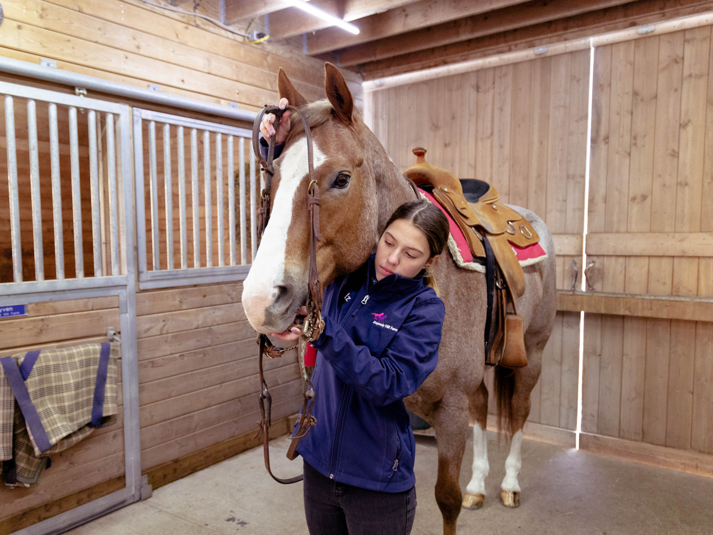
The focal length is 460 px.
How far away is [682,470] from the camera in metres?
2.62

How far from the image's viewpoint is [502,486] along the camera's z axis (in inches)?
91.6

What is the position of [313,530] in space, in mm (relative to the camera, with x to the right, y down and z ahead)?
(-99, 605, 1067)

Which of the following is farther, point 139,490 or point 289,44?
point 289,44

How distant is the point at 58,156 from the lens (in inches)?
77.0

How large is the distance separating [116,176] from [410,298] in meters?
1.83

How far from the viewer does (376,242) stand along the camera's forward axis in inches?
48.1

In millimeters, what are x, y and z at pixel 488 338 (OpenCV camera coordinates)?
(526, 282, 1849)

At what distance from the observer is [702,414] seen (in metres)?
2.59

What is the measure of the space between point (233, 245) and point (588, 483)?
2.37m

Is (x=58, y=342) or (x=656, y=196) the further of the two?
(x=656, y=196)

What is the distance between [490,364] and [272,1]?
6.91 feet

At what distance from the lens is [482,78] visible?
3157mm

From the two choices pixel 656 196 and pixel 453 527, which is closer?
pixel 453 527

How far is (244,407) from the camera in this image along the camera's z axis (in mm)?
2811

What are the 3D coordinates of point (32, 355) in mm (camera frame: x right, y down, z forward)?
(-1305, 356, 1865)

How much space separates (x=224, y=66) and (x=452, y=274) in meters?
1.91

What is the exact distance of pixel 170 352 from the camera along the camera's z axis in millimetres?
2434

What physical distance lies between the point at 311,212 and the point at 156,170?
6.21 feet

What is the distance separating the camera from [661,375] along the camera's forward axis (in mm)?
2688

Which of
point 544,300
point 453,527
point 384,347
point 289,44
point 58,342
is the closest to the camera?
point 384,347

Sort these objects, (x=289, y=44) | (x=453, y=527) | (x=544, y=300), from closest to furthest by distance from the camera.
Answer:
(x=453, y=527)
(x=544, y=300)
(x=289, y=44)

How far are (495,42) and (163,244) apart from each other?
252cm
